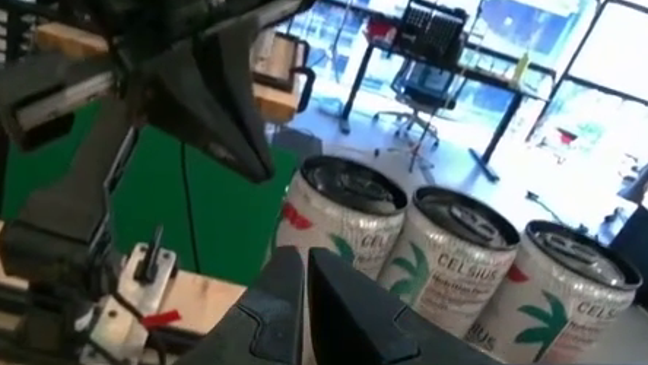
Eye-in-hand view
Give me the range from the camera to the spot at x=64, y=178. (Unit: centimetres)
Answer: Close to 37.2 centimetres.
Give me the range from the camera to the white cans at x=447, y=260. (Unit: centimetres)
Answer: Close to 21.9 centimetres.
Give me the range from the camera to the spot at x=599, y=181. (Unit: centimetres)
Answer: Close to 409.4 centimetres.
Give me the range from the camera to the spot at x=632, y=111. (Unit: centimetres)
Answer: Close to 402.2 centimetres.
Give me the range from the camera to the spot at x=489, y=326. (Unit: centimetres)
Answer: Close to 24.7 centimetres.
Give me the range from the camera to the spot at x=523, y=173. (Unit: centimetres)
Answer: Close to 417.6 centimetres.
